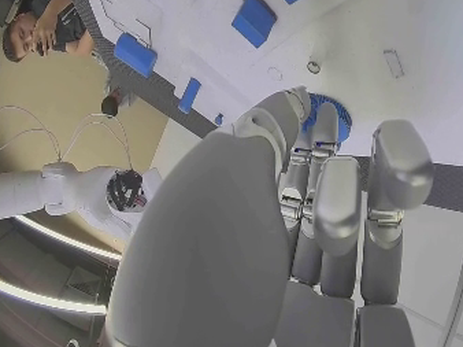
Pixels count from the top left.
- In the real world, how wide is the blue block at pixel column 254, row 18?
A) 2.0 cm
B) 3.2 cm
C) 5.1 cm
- A)
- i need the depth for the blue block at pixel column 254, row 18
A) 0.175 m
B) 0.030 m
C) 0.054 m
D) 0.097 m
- D)
